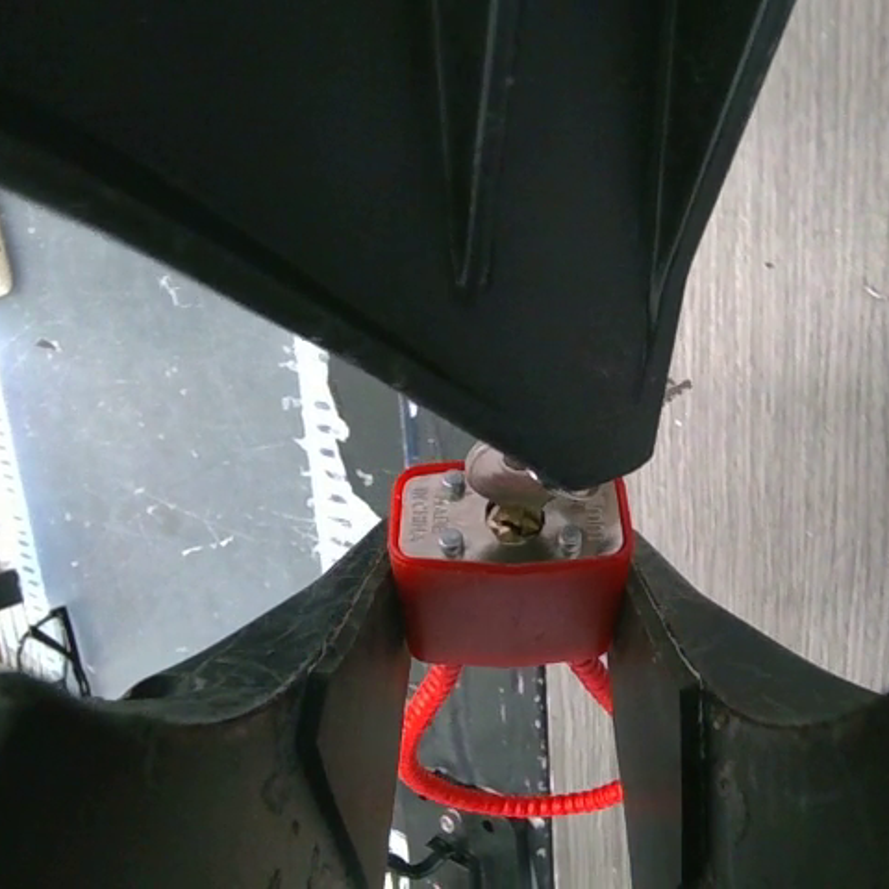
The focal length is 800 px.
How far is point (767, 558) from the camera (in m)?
0.258
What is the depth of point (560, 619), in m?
0.118
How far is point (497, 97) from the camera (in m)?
0.060
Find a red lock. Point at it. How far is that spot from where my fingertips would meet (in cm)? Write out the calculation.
Where the fingertips would meet: at (512, 538), depth ≈ 14.9 cm
Red lock: at (510, 602), depth ≈ 11.5 cm
Forward = object depth − fingertip depth = 11.5 − 14.9 = -3.4 cm
Right of the fingertips ≈ 0.0 cm
Down from the fingertips ≈ 0.5 cm
Straight-line distance = √(forward² + right² + down²) = √((-3.4)² + 0.0² + 0.5²) = 3.4 cm
